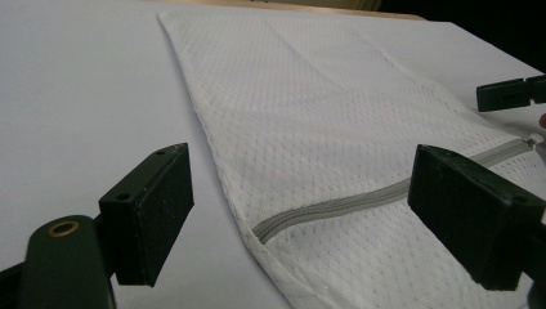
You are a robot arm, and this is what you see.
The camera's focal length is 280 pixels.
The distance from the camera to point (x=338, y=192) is 20.2 centimetres.
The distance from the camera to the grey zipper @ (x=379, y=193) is 20.9 centimetres.
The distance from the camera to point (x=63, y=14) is 30.4 centimetres.
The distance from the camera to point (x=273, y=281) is 15.0 centimetres.
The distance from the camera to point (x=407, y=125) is 27.7 centimetres.
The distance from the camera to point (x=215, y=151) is 20.6 centimetres.
